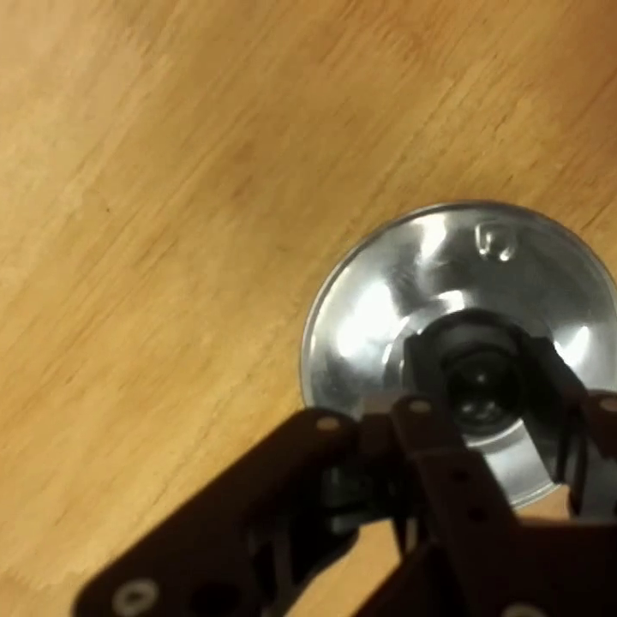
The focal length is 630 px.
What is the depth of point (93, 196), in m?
0.22
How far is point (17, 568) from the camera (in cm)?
25.7
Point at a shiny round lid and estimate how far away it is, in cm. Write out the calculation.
Position in the image: (469, 254)
Opposite edges: (309, 318), (616, 289)
Apparent span = sqrt((616 - 309)**2 + (318 - 289)**2) = 308 px
Real span ~ 8.8 cm
Depth = focal length * real span / apparent span = 630 * 8.8 / 308 = 18.0 cm
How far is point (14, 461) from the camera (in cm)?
24.3
